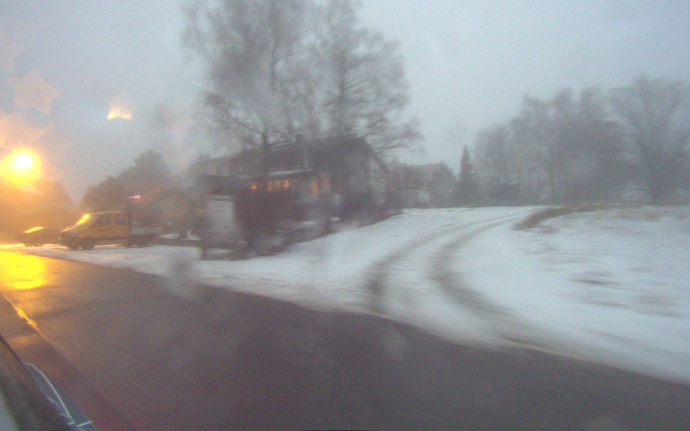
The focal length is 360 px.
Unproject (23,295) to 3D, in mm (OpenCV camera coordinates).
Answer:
(-7002, 1741, 7933)

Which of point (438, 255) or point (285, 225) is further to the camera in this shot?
point (285, 225)

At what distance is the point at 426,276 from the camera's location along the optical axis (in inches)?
348

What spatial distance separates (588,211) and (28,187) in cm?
3247

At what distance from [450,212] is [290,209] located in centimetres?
2271

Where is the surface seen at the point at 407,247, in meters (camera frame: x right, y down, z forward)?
(2.68, 1.26, 14.13)

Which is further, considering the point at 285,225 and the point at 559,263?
the point at 285,225

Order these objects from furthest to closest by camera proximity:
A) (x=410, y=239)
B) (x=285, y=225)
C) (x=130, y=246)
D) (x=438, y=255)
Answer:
(x=130, y=246) → (x=410, y=239) → (x=285, y=225) → (x=438, y=255)

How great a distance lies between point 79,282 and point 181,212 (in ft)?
50.6

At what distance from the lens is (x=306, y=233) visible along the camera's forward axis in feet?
50.0

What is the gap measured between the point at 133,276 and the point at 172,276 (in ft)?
5.27

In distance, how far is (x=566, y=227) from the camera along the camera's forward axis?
1694cm

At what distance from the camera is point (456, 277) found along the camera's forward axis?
28.3 ft

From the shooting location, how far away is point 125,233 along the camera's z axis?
2285cm

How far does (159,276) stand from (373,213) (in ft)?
59.9

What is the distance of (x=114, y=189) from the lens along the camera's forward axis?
43380mm

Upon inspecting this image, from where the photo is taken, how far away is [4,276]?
11293 mm

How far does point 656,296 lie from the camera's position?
5.86 meters

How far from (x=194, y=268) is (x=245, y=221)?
3.06m

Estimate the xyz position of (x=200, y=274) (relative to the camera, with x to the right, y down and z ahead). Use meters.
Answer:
(-3.76, 1.59, 9.68)

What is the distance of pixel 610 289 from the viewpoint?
6.36 metres

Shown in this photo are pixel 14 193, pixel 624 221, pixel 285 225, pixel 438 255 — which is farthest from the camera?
pixel 624 221

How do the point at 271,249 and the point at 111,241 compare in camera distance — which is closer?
the point at 271,249
